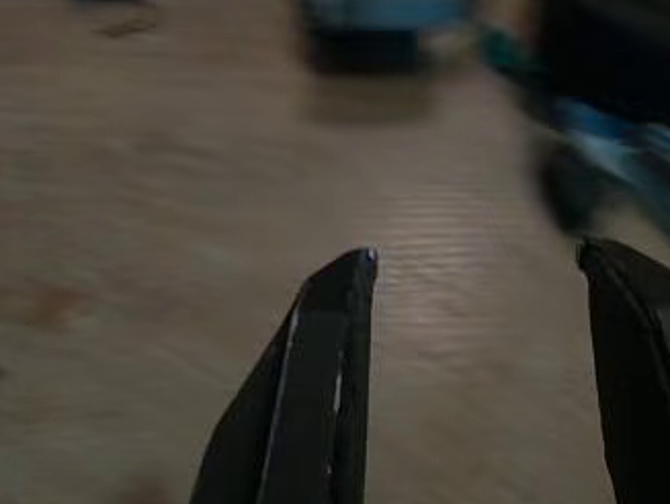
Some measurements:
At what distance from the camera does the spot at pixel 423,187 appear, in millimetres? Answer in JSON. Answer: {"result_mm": 270}
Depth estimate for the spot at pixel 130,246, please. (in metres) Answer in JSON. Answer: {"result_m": 0.235}
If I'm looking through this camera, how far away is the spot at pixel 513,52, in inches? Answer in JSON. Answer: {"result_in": 12.9}
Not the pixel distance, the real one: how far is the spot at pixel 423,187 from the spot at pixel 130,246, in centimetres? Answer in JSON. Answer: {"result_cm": 9.3}
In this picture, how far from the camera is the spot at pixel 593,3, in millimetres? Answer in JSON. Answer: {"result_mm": 285}
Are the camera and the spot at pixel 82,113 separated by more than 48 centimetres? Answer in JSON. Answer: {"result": false}
